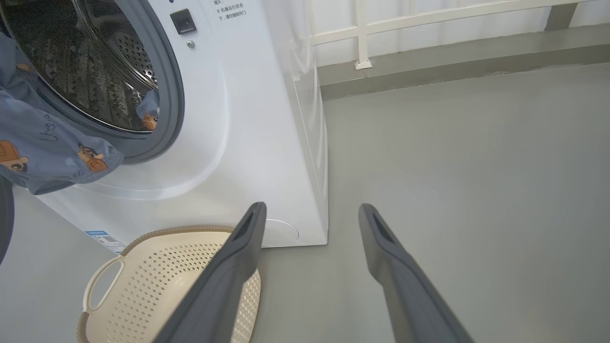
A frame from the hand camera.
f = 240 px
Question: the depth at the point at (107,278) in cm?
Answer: 41.6 cm.

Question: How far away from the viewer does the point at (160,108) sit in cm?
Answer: It's 30.4 cm away.

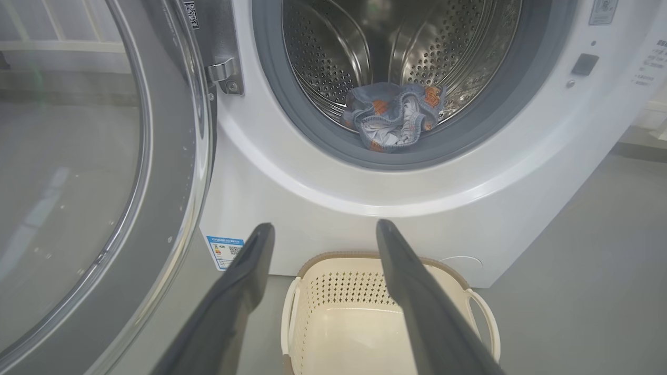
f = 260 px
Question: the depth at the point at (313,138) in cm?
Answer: 32.6 cm.

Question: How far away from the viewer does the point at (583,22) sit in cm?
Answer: It's 23.7 cm away.

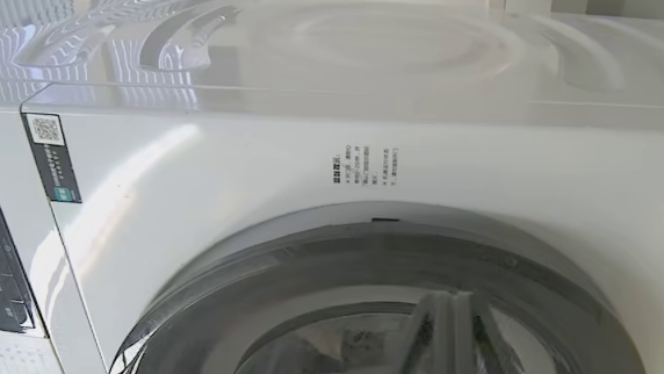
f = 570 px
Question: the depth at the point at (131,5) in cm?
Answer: 63.2 cm.

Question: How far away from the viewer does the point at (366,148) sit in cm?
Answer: It's 37.8 cm away.

